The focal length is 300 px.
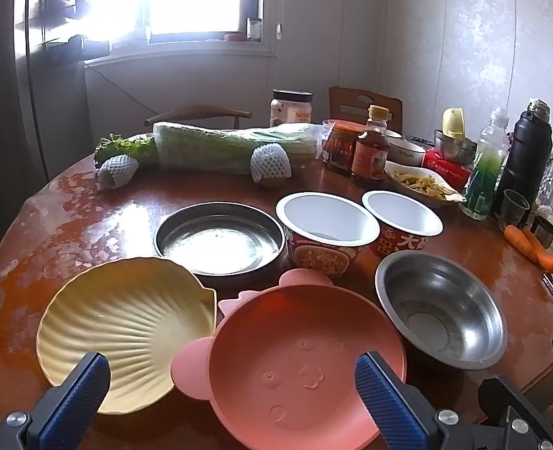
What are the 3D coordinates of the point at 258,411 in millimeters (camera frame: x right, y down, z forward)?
(-8, 119, 165)

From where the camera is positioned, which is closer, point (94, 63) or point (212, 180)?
point (212, 180)

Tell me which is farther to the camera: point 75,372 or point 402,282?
point 402,282

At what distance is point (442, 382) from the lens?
0.667 feet

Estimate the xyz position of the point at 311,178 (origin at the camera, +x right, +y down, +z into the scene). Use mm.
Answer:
(65, -86, 541)

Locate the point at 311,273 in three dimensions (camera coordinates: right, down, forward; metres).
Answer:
(0.032, 0.042, 0.261)

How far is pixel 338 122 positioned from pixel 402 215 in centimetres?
28.5

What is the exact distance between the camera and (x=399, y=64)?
1315 mm

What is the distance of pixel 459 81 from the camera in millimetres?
989

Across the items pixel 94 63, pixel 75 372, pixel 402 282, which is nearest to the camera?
pixel 75 372

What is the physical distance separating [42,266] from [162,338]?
18.9 centimetres

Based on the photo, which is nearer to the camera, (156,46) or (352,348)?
(352,348)

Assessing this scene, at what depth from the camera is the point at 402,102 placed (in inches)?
54.04

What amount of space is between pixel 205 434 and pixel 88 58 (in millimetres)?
1225

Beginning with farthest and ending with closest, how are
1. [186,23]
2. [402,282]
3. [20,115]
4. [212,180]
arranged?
[186,23] → [20,115] → [212,180] → [402,282]

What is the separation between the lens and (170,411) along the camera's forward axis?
0.16m

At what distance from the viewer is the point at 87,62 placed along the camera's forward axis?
3.435 ft

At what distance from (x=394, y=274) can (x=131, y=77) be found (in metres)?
1.41

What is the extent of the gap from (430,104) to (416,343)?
4.451 ft

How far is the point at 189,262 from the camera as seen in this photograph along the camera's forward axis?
295 mm

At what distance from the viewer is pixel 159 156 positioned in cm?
47.2

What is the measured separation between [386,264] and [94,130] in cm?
145.9

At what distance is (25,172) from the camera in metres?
0.66
